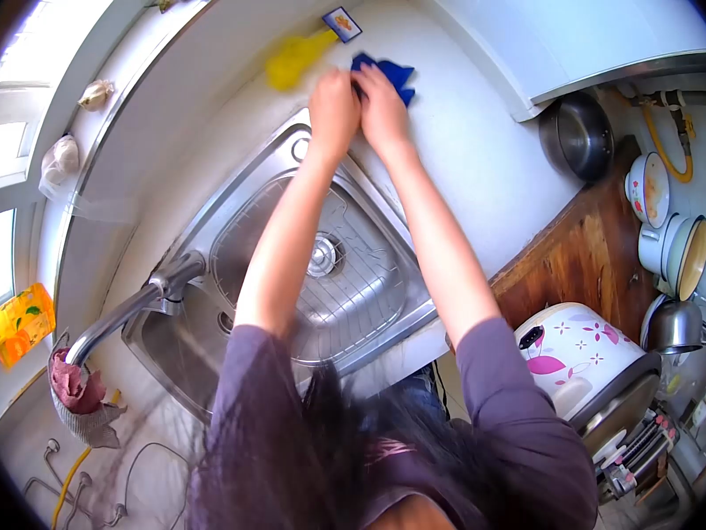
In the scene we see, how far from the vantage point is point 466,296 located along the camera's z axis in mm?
249

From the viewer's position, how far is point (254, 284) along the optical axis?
24.5cm

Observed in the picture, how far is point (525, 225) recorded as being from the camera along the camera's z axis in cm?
39.0

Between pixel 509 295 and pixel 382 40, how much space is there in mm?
442

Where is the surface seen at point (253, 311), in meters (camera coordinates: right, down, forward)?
(-0.093, 0.044, 0.240)

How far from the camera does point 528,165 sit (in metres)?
0.356

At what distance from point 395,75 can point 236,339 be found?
1.313 ft

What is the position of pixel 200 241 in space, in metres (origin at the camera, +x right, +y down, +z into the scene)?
(-0.276, -0.042, 0.433)

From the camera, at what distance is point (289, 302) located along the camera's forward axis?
261mm

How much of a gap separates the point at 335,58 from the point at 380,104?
0.129 m

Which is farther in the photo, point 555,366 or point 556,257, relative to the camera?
point 556,257

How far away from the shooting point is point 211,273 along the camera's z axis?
0.452 metres

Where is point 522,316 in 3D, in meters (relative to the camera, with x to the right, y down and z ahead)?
(0.279, 0.087, 0.379)

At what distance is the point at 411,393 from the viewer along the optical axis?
51.7 cm

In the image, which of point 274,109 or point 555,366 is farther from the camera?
point 274,109

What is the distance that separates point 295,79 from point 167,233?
35.1 centimetres

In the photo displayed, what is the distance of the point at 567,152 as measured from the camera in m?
0.326

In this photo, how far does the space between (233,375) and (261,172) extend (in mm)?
307

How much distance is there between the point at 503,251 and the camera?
1.338 feet

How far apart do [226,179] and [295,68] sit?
0.681 ft
